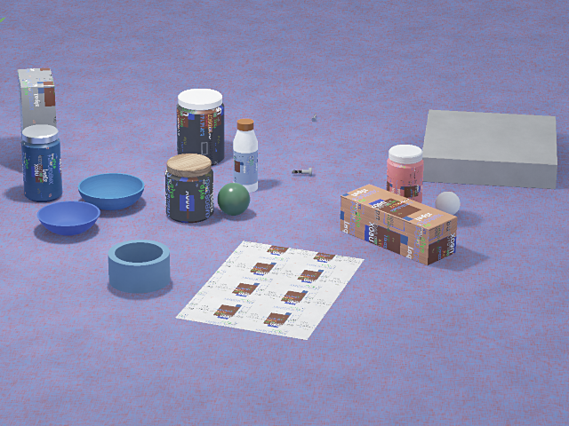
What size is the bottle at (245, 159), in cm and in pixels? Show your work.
True size ≈ 12.4 cm
Endpoints: (245, 118), (245, 187)
Size in pixels = 187 − 118 = 69 px
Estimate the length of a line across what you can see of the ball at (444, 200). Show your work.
True size ≈ 4.1 cm
Endpoints: (436, 197), (459, 206)
Size in pixels = √((459 − 436)² + (206 − 197)²) = 25 px
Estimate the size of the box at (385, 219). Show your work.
True size ≈ 20.9 cm
Endpoints: (340, 203), (455, 246)
Size in pixels = √((455 − 340)² + (246 − 203)²) = 123 px
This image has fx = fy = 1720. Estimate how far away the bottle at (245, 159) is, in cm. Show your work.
Distance from the camera = focal length × true size / size in pixels = 1720 × 12.4 / 69 = 309.1 cm
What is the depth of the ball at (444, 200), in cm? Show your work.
Distance from the camera = focal length × true size / size in pixels = 1720 × 4.1 / 25 = 282.1 cm
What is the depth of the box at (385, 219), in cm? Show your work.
Distance from the camera = focal length × true size / size in pixels = 1720 × 20.9 / 123 = 292.3 cm
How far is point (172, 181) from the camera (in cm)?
289.8
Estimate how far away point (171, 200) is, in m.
2.916
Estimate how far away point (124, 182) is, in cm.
303.1
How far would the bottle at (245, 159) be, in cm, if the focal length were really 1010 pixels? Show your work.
Distance from the camera = focal length × true size / size in pixels = 1010 × 12.4 / 69 = 181.5 cm
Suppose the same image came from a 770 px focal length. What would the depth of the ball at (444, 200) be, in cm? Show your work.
Distance from the camera = focal length × true size / size in pixels = 770 × 4.1 / 25 = 126.3 cm
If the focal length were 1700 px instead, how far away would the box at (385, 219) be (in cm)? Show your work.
Distance from the camera = focal length × true size / size in pixels = 1700 × 20.9 / 123 = 288.9 cm
